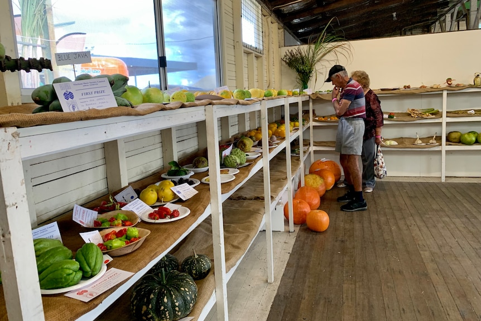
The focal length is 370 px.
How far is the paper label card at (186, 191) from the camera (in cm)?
209.8
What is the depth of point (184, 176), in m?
2.484
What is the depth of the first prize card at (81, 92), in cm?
120.1
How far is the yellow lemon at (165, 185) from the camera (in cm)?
213.9
